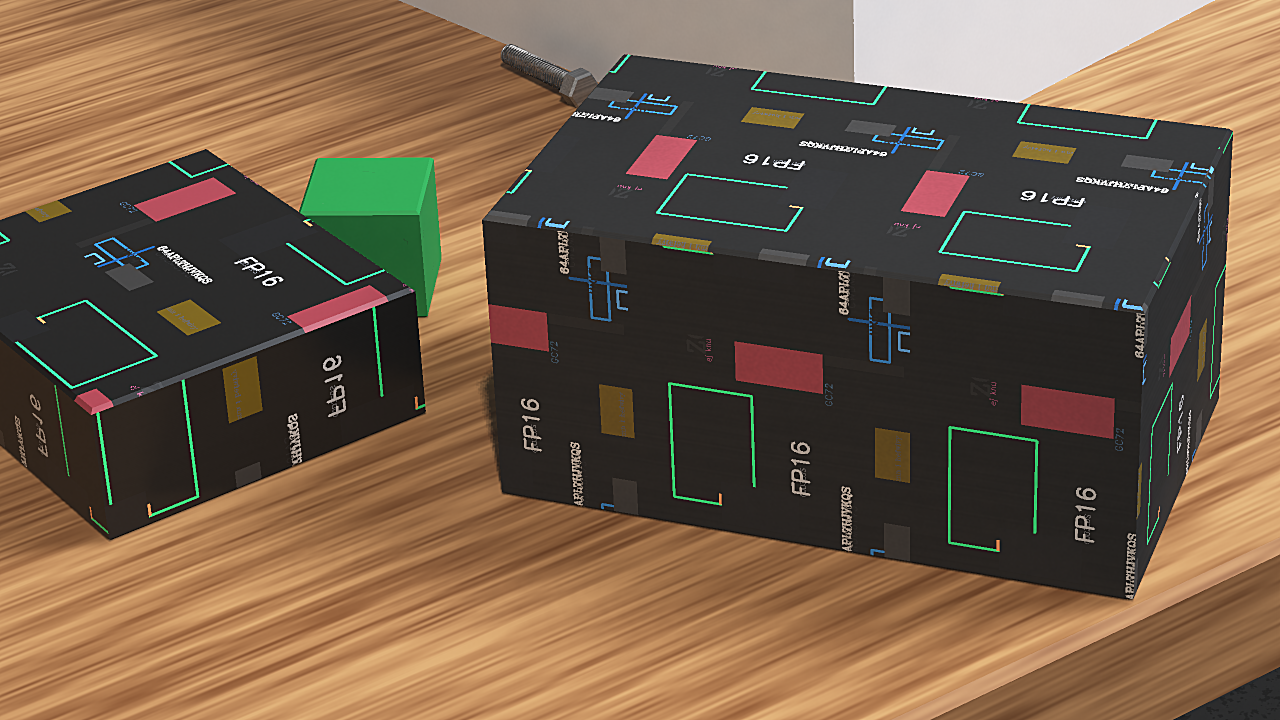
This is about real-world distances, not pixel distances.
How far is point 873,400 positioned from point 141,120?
9.93 inches

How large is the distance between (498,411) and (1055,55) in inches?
8.22

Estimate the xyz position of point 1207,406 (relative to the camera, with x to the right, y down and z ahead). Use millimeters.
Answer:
(109, 9, 641)

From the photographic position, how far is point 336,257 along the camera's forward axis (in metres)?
0.659

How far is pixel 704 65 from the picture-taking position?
65.5 cm

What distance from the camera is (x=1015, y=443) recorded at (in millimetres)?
588

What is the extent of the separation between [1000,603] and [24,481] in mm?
190

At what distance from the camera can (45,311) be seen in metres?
0.645

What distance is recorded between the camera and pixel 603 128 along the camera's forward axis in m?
0.633

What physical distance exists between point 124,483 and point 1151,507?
18.9 centimetres

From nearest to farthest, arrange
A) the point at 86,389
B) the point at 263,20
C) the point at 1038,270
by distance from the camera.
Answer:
1. the point at 1038,270
2. the point at 86,389
3. the point at 263,20

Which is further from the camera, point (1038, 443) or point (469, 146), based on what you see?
point (469, 146)

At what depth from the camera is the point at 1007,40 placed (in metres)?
0.759

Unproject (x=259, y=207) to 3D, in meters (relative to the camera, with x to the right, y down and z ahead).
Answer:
(-0.077, -0.031, 0.678)

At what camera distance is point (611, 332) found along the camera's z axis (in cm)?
60.7

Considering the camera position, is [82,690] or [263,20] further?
[263,20]

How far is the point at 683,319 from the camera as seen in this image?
1.969 ft
